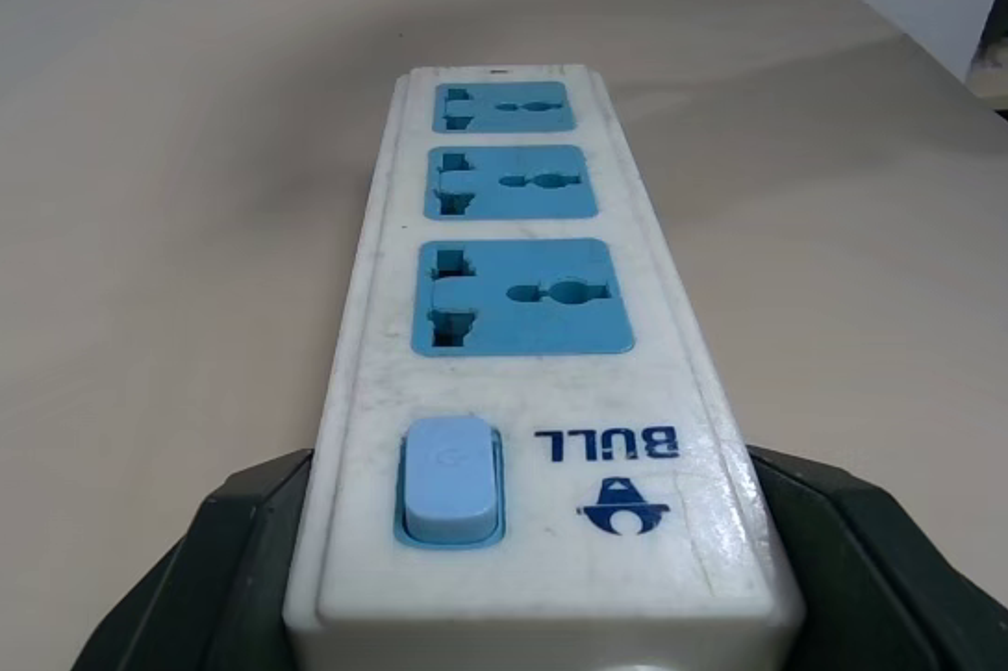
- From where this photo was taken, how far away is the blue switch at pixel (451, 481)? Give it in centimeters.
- About 8.5 cm.
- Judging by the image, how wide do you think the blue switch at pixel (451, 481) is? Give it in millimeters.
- About 12 mm.
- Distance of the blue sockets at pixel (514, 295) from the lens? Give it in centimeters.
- About 12.0 cm.
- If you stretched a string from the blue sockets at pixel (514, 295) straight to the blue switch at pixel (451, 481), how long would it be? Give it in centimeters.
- About 4.6 cm.
